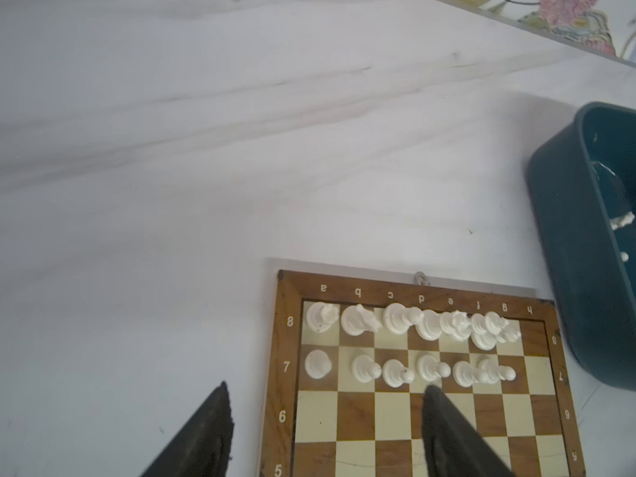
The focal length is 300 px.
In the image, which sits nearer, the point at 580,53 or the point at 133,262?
the point at 133,262

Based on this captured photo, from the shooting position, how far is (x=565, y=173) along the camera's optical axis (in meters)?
0.261

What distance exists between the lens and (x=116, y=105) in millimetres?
226

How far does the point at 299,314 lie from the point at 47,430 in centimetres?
14.4

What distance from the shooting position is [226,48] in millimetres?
265

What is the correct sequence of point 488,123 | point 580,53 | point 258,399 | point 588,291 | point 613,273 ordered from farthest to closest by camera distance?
point 580,53 → point 488,123 → point 588,291 → point 613,273 → point 258,399

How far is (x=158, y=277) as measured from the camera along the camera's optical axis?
201mm

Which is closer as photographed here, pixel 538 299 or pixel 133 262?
pixel 133 262

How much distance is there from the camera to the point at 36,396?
0.171 metres

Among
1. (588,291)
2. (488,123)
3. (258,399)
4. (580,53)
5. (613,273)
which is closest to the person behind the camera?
(258,399)

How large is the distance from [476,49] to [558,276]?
0.857ft

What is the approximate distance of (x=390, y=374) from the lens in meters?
0.201

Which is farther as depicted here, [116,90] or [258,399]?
[116,90]

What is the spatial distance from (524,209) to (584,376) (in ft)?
0.490

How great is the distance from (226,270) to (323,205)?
8.7cm

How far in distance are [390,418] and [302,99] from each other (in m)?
0.244

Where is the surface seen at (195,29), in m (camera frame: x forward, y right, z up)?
(0.262, -0.105, 0.168)

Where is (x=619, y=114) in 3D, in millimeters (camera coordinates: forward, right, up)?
(280, 290, 112)

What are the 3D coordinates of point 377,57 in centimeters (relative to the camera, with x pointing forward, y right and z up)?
(30.9, 6.2, 17.5)

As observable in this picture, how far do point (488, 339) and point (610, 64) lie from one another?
482 millimetres

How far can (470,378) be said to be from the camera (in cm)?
21.0

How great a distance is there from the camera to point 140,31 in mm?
248

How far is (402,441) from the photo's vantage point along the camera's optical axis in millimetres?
196
